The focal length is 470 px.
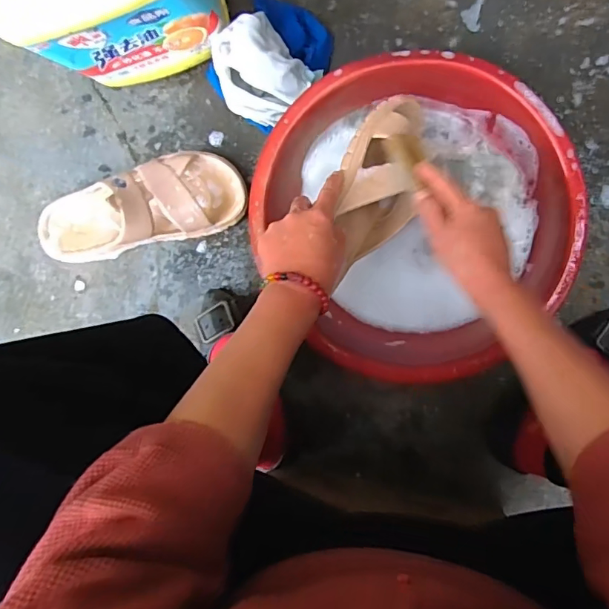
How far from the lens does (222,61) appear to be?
1.839 ft

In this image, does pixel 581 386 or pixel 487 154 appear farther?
pixel 487 154

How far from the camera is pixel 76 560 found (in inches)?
11.13

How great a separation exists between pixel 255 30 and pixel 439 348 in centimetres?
43.7

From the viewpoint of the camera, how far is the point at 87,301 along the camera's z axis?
0.739m

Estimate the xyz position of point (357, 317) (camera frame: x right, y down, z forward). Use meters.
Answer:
(0.073, 0.014, 0.619)

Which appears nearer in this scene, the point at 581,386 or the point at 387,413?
the point at 581,386

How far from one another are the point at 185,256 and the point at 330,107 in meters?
0.302

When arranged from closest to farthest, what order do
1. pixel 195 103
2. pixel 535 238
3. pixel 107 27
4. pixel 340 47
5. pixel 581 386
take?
pixel 581 386
pixel 107 27
pixel 535 238
pixel 340 47
pixel 195 103

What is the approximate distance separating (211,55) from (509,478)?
0.671 meters

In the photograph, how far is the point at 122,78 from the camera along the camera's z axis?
0.616 metres

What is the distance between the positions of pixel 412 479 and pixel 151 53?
0.631 metres

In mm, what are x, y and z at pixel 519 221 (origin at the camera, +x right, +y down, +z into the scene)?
(272, -104, 553)

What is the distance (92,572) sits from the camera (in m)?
0.283

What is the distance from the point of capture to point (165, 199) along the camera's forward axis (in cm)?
63.1

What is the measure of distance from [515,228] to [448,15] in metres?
0.295

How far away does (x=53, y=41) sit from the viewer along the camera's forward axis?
19.21 inches

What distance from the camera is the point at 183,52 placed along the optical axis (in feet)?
1.886

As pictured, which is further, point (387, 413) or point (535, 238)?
point (387, 413)

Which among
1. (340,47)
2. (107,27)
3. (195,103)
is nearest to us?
(107,27)

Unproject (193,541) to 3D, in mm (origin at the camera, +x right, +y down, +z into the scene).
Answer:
(-60, 133, 306)

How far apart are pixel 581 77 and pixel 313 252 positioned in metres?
0.448

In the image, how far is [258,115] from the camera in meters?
0.573
